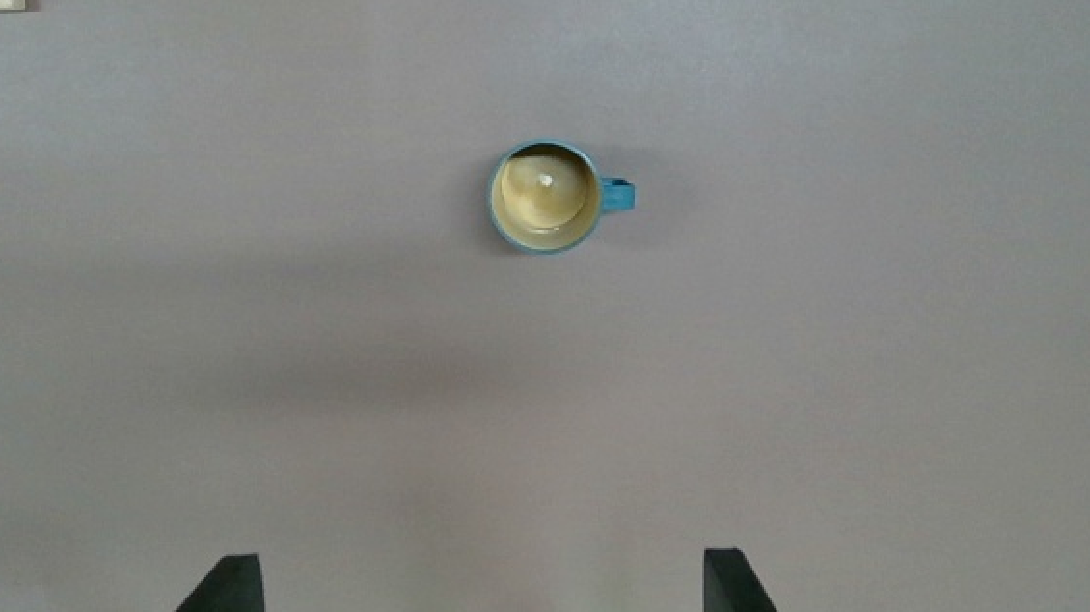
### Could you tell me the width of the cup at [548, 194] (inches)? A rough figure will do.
The cup at [548, 194] measures 4 in across.

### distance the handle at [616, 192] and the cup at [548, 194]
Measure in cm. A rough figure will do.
In the real scene, the handle at [616, 192] and the cup at [548, 194] are separated by 6 cm, point to point.

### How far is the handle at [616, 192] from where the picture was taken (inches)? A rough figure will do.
Looking through the camera, the handle at [616, 192] is about 23 in away.

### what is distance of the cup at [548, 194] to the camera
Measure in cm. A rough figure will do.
The cup at [548, 194] has a depth from the camera of 62 cm.

